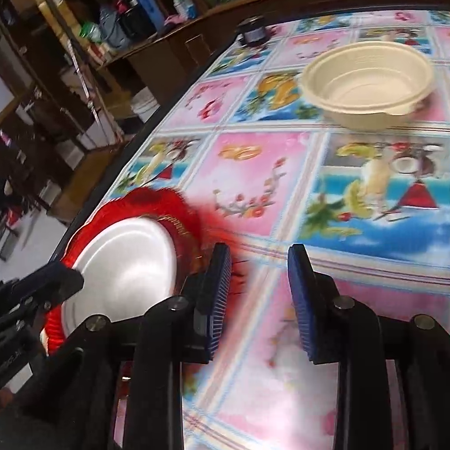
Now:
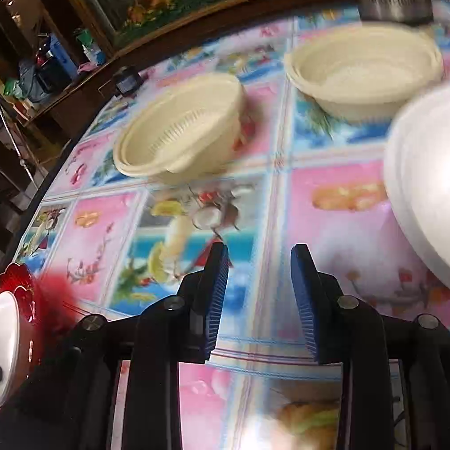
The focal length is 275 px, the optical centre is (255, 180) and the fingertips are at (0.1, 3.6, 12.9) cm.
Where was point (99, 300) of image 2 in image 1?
[275, 234]
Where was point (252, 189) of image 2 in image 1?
[440, 147]
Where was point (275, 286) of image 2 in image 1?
out of view
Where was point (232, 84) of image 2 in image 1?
[412, 53]
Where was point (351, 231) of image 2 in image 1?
out of view
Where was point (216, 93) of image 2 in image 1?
[396, 57]
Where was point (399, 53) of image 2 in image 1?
out of view
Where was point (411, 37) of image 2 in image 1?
out of view
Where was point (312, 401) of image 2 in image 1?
out of view
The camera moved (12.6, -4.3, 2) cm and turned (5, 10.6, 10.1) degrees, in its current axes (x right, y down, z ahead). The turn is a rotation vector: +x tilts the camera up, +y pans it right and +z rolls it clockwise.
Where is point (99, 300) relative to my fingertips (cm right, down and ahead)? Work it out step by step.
Match in image 1: (275, 234)
Lens distortion: too large to triangulate
Depth by eye ≈ 20.0 cm
Right of the camera ≈ -14.0 cm
Down from the camera ≈ 10.7 cm
Offset = (right, down, depth) - fingertips = (-14.0, 10.7, 20.0) - (0.1, 3.6, 12.9) = (-14.1, 7.1, 7.1) cm
Between the fingers? no
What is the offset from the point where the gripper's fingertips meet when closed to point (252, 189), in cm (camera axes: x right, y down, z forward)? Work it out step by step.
Match in image 1: (440, 147)
Lens distortion: too large to triangulate
Depth by eye ≈ 22.2 cm
Right of the camera = (x - centre x) * depth / focal length = (252 - 255) * 22.2 / 275 = -0.2 cm
Down from the camera = (y - centre y) * depth / focal length = (189 - 180) * 22.2 / 275 = 0.7 cm
Offset = (right, down, depth) - fingertips = (-0.2, 0.7, 22.2) - (0.1, 3.6, 12.9) = (-0.3, -2.9, 9.3) cm
Between the fingers? no
